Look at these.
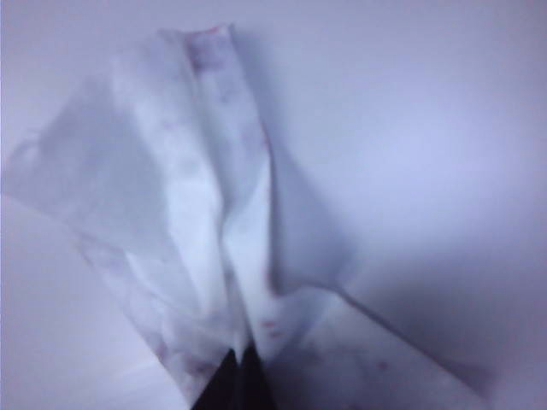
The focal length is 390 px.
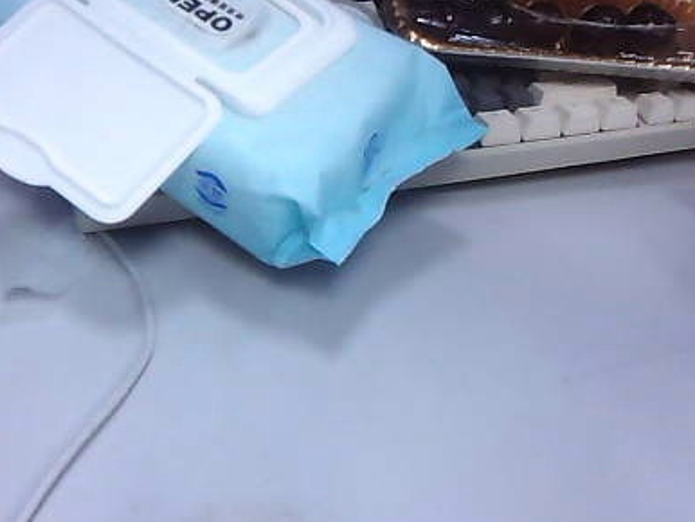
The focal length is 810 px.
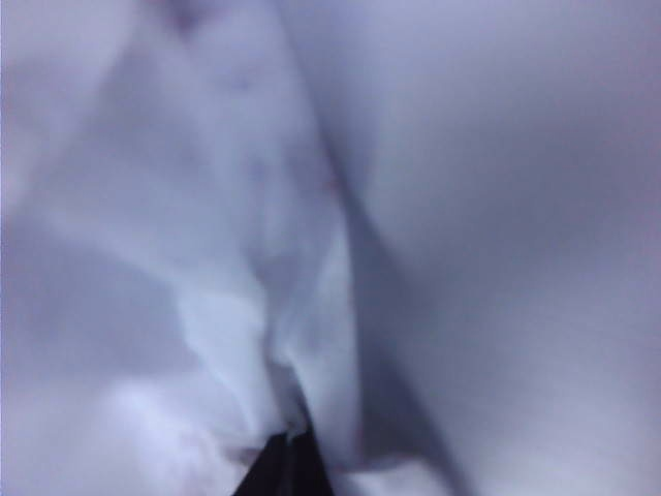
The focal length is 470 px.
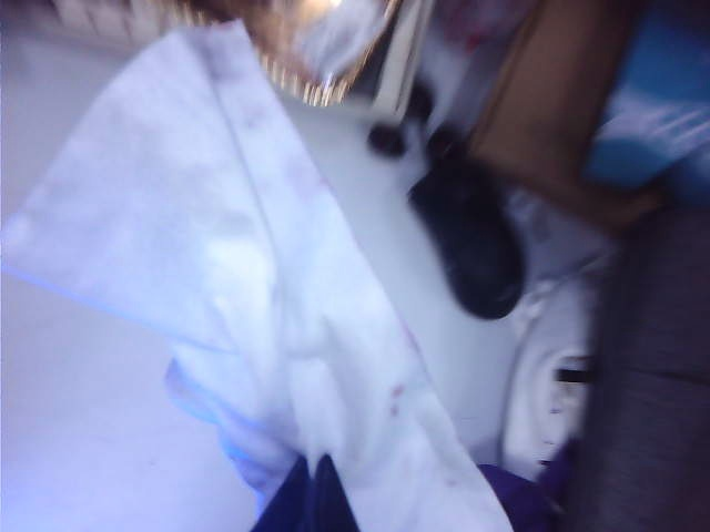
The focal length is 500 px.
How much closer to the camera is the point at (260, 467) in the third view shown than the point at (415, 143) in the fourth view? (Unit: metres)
0.323 m

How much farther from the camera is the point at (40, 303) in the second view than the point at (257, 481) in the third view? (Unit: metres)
0.245 m

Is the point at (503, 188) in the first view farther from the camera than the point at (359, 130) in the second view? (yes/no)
No

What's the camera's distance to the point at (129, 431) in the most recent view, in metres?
0.361 m

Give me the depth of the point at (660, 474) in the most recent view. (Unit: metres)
0.281 m

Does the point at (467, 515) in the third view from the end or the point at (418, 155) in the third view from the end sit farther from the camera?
The point at (418, 155) in the third view from the end

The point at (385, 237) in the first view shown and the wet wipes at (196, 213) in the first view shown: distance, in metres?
0.060 m

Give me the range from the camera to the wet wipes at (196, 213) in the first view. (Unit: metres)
0.125 m

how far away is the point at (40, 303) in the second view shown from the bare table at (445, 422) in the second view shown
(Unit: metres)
0.166 m

